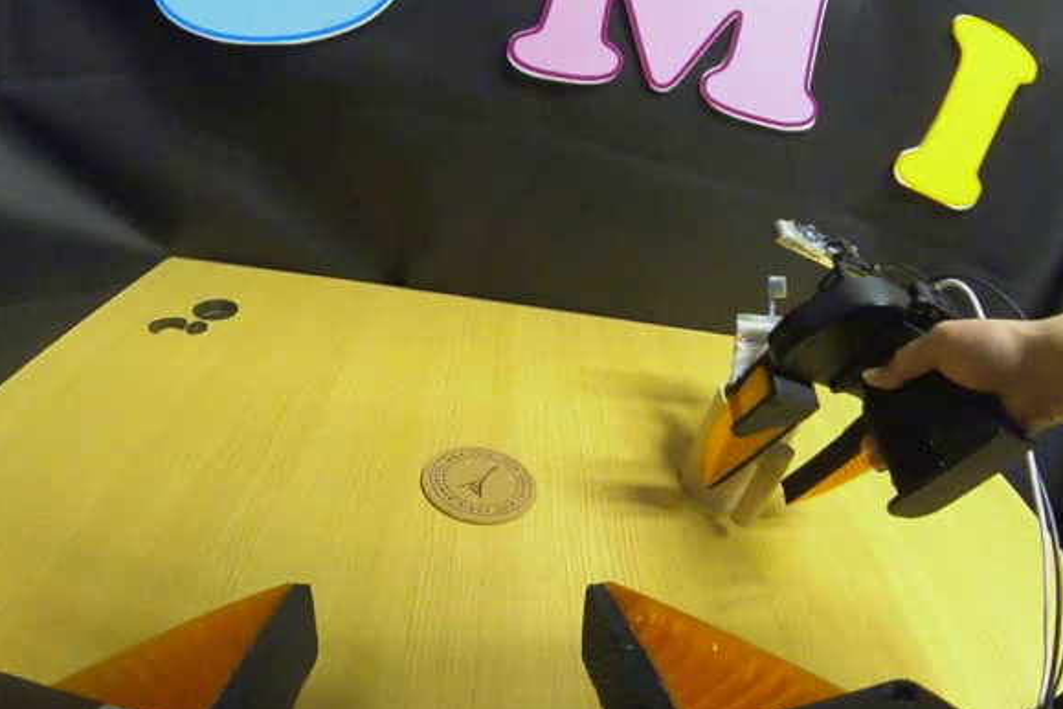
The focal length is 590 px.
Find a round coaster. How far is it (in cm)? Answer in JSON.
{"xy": [474, 480], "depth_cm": 43.9}
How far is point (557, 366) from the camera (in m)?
0.618
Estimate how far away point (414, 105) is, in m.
0.577
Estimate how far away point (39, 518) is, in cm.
31.0
